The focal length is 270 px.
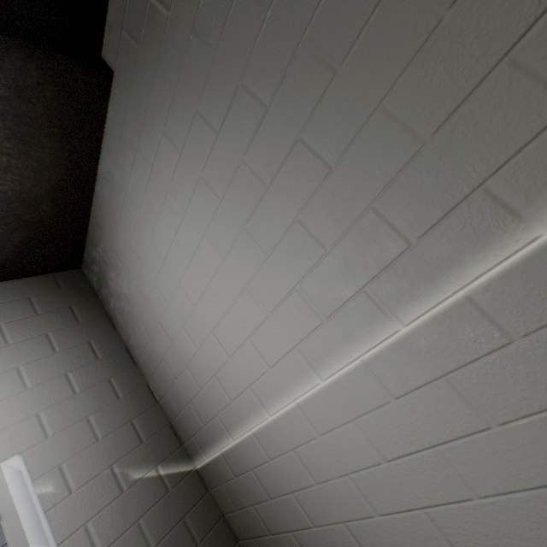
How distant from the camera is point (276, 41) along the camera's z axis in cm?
88

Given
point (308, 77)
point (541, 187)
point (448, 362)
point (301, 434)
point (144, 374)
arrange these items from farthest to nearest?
point (144, 374)
point (301, 434)
point (308, 77)
point (448, 362)
point (541, 187)

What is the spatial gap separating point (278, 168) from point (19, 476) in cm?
191

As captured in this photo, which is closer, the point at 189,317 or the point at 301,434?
the point at 301,434

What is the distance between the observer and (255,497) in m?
1.50

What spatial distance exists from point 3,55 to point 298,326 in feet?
5.53

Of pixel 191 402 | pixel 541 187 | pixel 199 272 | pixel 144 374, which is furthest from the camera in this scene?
pixel 144 374

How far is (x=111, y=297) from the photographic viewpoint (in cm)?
212

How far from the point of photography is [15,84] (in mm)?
1251

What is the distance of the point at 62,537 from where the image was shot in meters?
1.38

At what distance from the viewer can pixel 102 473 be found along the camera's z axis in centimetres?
160

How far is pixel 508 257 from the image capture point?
2.12ft

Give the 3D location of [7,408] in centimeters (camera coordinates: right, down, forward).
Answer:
(-153, 78, 157)

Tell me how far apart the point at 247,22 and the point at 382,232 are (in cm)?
84

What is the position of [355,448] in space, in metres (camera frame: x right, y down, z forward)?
(0.31, 0.66, 1.03)

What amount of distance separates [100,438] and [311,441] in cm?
139

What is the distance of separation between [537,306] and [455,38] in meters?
0.64

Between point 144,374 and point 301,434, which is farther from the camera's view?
point 144,374

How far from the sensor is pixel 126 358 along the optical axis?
6.84ft

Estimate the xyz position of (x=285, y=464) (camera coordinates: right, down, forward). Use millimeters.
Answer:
(59, 903, 1293)

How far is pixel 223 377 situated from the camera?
145 cm

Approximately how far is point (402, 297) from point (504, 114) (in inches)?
19.1

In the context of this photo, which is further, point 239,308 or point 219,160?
point 239,308
